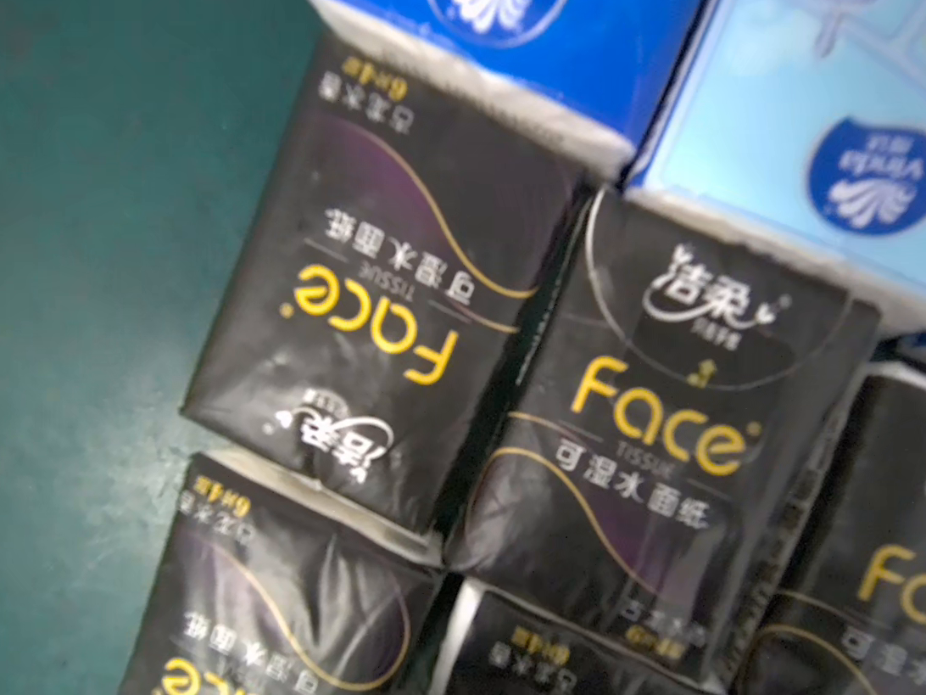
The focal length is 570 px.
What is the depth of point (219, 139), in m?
0.112
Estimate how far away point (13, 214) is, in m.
0.116
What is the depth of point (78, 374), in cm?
11.9
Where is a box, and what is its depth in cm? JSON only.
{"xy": [906, 42], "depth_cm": 7.8}
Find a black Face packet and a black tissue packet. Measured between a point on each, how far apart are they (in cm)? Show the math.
Black Face packet: at (296, 589), depth ≈ 9.4 cm
Black tissue packet: at (697, 360), depth ≈ 8.6 cm
Difference in the image plane ≈ 7.1 cm
Depth difference = 9.4 − 8.6 = 0.8 cm
Straight-line distance = √(difference in the image plane² + depth difference²) = √(7.1² + 0.8²) = 7.1 cm
